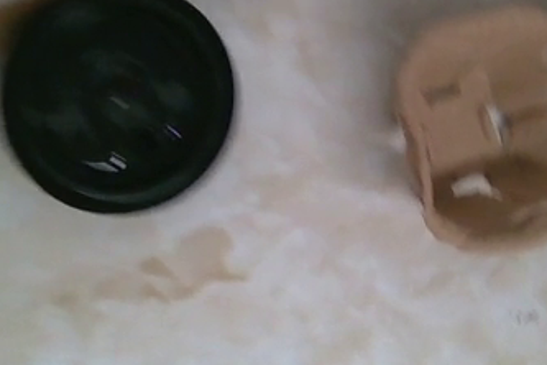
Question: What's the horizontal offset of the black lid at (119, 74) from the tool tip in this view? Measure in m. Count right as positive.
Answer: -0.070

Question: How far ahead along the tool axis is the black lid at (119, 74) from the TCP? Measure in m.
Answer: 0.168

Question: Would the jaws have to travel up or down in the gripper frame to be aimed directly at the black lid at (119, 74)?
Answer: down

